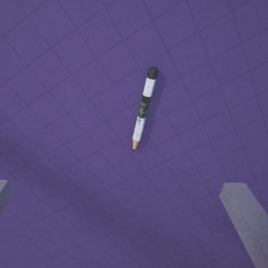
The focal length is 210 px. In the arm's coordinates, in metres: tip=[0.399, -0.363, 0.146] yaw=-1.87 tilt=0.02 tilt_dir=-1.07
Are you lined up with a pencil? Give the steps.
Pencil: pixel (144, 104)
Going straight down, the gripper lands at: (116, 96)
Error right in the image ≈ 0.026 m
Error up in the image ≈ -0.004 m
Image right, in the arm's axes = (cos(yaw), sin(yaw)) = (cos(-1.87), sin(-1.87)) = (-0.295, -0.956)
Image up, in the arm's axes = (-sin(yaw), cos(yaw)) = (0.956, -0.295)
Move = error right · image right + error up · image up = 0.026 · (-0.295, -0.956) + (-0.004) · (0.956, -0.295) = (-0.011, -0.024) m
Goal = tip + move = (0.399, -0.363) + (-0.011, -0.024) = (0.388, -0.387) m
Length of the move = √((-0.011)² + (-0.024)²) = 0.026 m
Lined up (within 0.02 m)? 0.026 ≥ 0.02, so no
